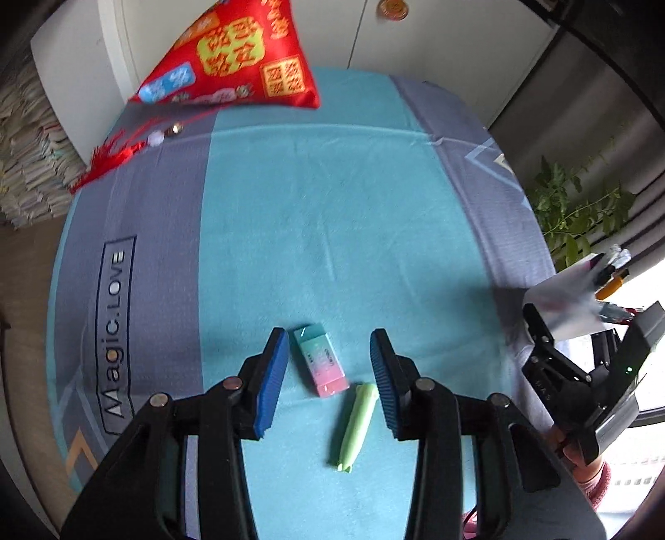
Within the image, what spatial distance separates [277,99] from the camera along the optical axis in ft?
0.757

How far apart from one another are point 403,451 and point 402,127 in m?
0.331

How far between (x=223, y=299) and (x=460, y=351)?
0.608 ft

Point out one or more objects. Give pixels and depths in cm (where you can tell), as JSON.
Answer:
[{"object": "red tassel", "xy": [112, 158]}, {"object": "red embroidered pouch", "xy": [233, 58]}, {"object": "green plant", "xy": [574, 208]}, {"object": "pastel green-and-pink eraser", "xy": [320, 360], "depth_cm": 15.3}, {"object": "blue-grey tablecloth", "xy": [333, 200], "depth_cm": 21.1}]

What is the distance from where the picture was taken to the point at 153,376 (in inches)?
5.27

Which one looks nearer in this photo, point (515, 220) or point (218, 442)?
point (218, 442)

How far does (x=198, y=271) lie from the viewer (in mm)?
169

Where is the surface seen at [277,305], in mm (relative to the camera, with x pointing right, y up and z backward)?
(-39, -23, -172)

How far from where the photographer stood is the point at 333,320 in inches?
6.89

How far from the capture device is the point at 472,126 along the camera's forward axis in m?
0.312

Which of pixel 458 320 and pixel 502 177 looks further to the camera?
pixel 502 177

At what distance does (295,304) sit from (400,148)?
0.664 feet

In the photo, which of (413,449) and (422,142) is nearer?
(413,449)

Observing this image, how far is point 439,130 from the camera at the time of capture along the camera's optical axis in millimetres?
282

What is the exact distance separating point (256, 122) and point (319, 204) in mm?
128

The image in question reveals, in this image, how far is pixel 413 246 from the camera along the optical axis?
0.209m

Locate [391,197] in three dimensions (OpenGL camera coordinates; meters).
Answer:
(0.053, 0.068, -0.223)

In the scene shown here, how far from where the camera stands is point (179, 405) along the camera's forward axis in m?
0.066
